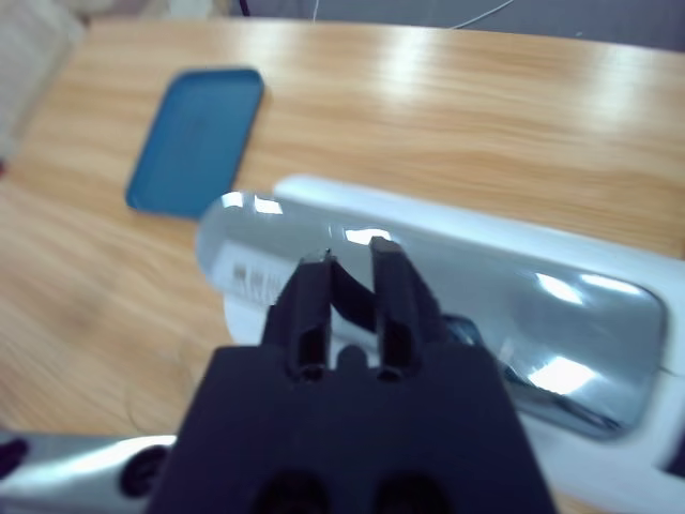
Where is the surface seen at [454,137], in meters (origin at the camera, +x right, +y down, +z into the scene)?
(0.117, -0.153, 0.362)

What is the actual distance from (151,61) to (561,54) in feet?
2.025

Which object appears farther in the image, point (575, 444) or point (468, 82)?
point (468, 82)

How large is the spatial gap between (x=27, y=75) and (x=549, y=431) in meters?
1.204

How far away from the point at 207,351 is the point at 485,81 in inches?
17.79

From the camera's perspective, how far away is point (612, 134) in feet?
1.044

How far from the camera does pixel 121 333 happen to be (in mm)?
407

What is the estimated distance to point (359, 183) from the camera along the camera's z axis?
14.84 inches

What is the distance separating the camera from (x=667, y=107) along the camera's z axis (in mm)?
309

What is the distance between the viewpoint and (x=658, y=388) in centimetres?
8.7

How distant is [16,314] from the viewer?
465mm

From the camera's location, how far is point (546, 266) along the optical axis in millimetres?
105

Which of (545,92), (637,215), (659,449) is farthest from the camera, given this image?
(545,92)

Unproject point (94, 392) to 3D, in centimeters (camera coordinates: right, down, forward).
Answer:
(-32.3, 15.1, 39.4)

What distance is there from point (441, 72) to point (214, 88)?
32.8cm

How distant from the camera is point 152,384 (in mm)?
377

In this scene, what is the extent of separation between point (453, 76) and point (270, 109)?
242 mm

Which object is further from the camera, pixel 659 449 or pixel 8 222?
pixel 8 222

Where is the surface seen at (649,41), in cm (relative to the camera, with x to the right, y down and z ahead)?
(109.4, -84.8, 110.0)

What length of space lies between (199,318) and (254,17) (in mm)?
1905

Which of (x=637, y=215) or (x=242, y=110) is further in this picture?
(x=242, y=110)

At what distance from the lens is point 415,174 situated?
1.190 feet

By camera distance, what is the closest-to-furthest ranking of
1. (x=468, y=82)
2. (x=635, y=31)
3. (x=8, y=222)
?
(x=468, y=82) → (x=8, y=222) → (x=635, y=31)
